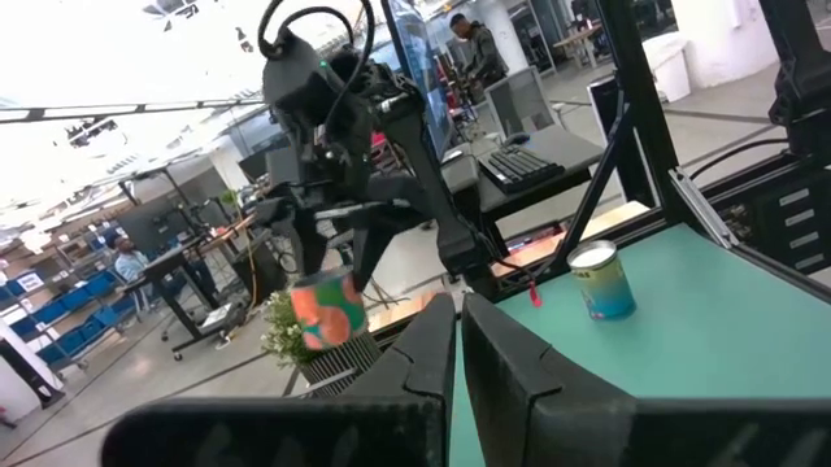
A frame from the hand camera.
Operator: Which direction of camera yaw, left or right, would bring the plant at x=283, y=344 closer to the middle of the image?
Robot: Left.
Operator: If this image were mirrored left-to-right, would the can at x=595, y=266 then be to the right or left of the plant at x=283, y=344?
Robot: Left.
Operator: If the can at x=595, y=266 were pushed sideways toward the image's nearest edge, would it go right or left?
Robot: Right.
